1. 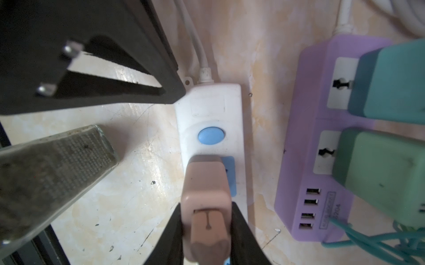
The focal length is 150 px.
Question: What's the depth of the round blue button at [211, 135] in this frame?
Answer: 0.110 meters

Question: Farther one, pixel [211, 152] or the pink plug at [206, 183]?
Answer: Pixel [211, 152]

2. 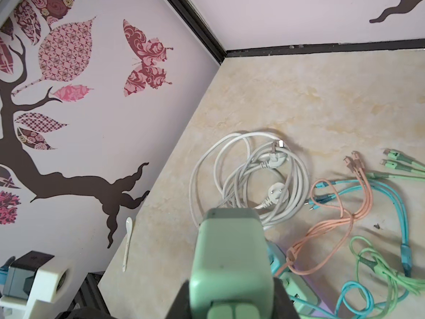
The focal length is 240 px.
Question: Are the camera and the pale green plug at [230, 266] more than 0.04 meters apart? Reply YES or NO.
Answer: YES

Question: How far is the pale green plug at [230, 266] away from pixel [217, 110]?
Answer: 0.608 meters

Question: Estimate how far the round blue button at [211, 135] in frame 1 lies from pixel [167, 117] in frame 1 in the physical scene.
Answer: 0.051 meters

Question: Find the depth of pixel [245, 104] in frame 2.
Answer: 0.600 meters

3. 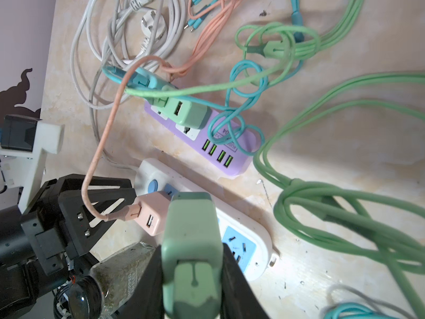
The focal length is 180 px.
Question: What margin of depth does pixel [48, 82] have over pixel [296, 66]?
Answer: 0.215 meters

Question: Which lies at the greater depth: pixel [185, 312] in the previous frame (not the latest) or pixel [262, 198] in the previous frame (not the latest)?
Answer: Pixel [262, 198] in the previous frame (not the latest)

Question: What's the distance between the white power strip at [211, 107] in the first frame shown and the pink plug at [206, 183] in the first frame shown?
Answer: 0.051 meters

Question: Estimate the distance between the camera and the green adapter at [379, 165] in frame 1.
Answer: 0.087 meters

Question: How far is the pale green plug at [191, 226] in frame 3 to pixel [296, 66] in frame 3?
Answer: 0.189 meters

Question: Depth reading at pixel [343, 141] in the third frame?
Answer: 0.183 meters

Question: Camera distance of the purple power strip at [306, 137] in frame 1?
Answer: 0.118 meters

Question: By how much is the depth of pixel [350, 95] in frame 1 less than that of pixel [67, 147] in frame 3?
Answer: 0.264 meters

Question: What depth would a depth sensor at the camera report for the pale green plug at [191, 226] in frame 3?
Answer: 0.080 meters

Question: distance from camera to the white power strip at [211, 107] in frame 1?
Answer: 0.109 meters

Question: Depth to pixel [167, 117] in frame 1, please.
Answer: 0.139 meters

